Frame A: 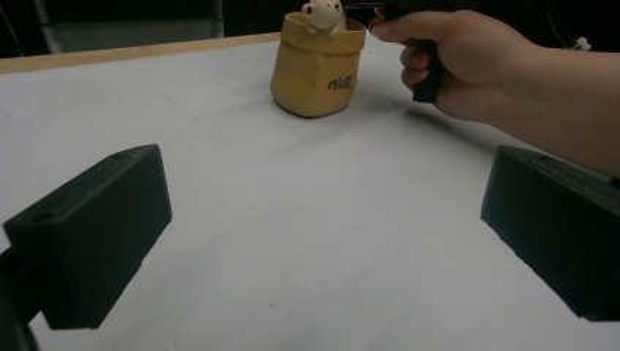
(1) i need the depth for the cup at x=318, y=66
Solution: Looks like 26.5 cm.
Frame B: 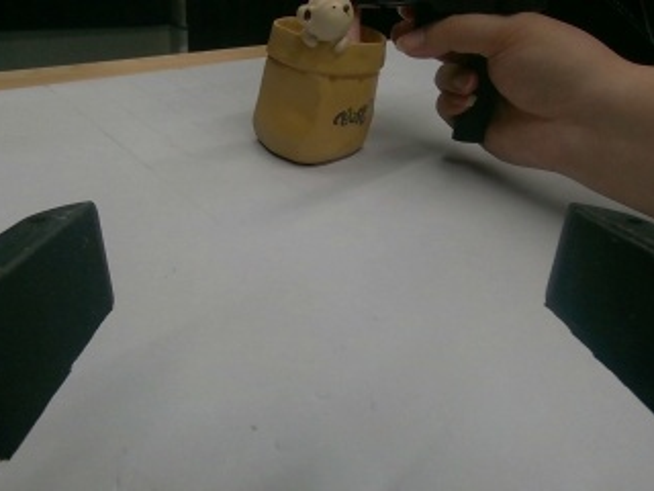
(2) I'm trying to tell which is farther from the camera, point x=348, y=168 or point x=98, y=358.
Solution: Point x=348, y=168 is farther.
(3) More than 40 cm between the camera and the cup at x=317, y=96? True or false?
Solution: false
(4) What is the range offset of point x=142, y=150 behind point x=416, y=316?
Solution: Around 7.5 cm deeper.
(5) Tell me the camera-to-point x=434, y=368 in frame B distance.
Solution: That's 17.6 cm.
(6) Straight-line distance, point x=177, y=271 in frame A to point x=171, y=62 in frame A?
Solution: My estimate is 28.6 cm.
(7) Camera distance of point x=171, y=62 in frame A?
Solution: 35.7 cm from the camera.
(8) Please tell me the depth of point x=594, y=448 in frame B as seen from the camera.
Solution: About 16.0 cm.
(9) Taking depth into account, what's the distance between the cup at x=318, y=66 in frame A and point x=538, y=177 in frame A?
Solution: Looks like 22.0 cm.
